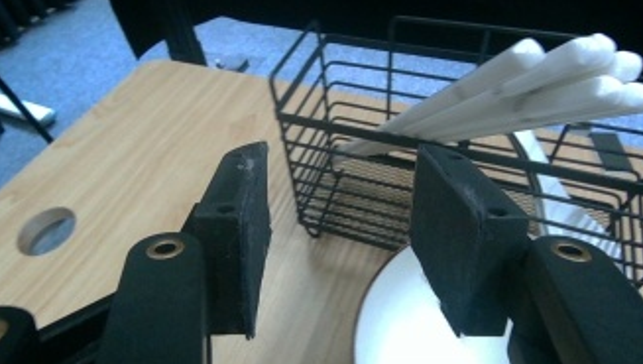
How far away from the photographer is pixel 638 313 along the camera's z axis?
2.28 inches

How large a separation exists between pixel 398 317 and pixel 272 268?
13.9 cm

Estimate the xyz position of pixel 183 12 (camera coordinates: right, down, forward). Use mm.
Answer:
(-446, -548, 1342)

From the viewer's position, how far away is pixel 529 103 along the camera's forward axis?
135 millimetres

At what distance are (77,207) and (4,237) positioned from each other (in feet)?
0.204

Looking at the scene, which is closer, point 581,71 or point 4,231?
point 581,71

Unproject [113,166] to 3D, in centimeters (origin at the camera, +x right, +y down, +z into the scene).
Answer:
(-20.0, -1.5, 40.0)

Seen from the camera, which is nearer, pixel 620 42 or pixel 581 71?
pixel 581 71

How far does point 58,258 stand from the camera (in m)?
0.334

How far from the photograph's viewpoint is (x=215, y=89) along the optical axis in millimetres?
465

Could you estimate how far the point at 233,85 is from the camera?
0.466 m

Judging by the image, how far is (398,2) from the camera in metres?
1.163

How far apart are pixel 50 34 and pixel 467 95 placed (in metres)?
2.237

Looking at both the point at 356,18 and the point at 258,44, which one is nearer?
the point at 356,18

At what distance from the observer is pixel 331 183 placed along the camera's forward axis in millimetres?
358

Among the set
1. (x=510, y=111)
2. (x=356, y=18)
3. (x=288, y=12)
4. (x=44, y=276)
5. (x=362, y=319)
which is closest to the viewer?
(x=510, y=111)

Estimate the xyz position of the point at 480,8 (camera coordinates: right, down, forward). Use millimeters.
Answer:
(401, -437, 1076)

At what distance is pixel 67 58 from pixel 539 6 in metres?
1.731

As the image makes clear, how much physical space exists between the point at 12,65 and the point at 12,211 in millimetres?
1764

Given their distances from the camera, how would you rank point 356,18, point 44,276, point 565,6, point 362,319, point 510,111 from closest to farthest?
point 510,111 < point 362,319 < point 44,276 < point 565,6 < point 356,18

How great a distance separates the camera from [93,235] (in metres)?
0.347

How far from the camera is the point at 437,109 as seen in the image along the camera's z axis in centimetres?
17.6

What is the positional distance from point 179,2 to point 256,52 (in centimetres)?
37.4
